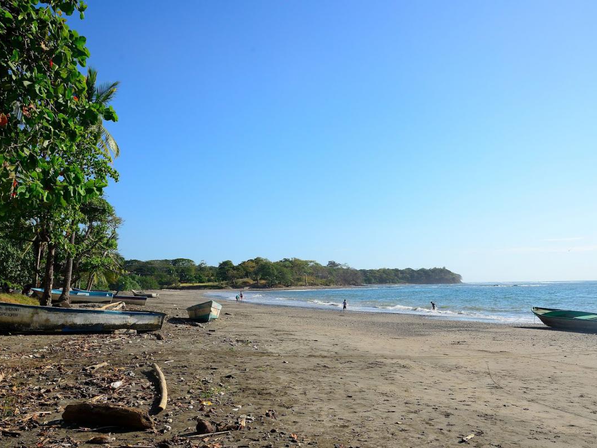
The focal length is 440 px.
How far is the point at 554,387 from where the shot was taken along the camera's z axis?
880cm

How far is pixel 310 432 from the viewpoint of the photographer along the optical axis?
5552mm

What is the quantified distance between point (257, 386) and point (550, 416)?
15.5ft

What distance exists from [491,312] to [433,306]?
4.92 metres

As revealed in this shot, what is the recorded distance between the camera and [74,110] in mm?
4698

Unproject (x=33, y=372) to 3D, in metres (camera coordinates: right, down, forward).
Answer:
(-4.84, 2.71, 8.21)

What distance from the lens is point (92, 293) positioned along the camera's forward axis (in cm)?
3096

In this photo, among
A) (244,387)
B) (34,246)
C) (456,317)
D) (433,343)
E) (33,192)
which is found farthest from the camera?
(456,317)

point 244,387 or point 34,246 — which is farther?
point 34,246

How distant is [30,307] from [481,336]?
1672 centimetres

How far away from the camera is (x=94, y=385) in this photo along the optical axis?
7321 mm

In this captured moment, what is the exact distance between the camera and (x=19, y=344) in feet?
37.5

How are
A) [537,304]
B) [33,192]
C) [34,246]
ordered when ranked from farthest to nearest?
[537,304] > [34,246] > [33,192]

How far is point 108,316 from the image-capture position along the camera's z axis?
46.0 feet

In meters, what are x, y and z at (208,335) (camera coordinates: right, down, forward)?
(-3.00, 3.74, 14.89)

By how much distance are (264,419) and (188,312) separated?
1475cm

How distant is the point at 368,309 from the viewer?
4280 centimetres

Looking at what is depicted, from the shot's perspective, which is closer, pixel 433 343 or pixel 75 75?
pixel 75 75

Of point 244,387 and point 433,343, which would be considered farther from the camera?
point 433,343

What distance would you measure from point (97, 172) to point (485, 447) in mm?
12041

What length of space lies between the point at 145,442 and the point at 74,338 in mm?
9180

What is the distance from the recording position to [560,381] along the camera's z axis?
31.0 feet

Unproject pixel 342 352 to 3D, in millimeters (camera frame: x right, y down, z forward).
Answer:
(1259, 3637, 12396)
